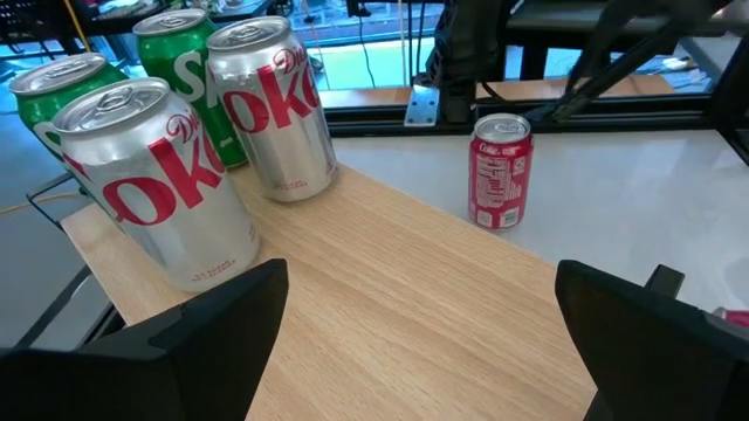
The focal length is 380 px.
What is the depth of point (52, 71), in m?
0.234
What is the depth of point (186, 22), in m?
0.271
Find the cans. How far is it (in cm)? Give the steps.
Position in the image: (153, 176)
Endpoints: (107, 212), (218, 155)
Span in pixels = sqrt((218 - 107)^2 + (212 - 155)^2) = 125 px
Physical span: about 6.3 cm
Distance = focal length * physical span / span in pixels = 380 * 6.3 / 125 = 19.2 cm
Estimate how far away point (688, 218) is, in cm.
42.1
